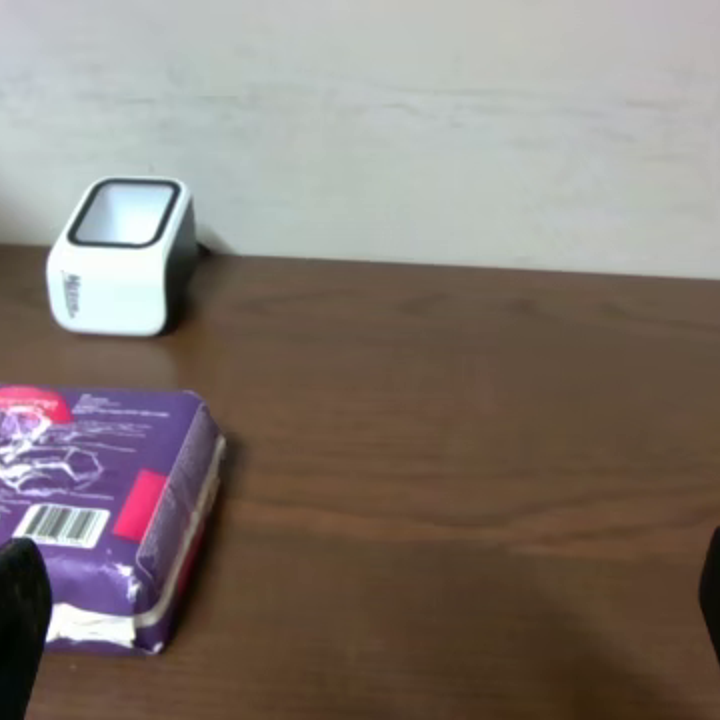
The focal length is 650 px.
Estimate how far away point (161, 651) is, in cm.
26.5
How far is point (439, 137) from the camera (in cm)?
53.2
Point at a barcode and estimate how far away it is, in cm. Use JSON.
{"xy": [65, 527], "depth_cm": 24.1}
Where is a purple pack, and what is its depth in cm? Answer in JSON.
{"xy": [75, 469], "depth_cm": 26.7}
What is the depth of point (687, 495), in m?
0.342
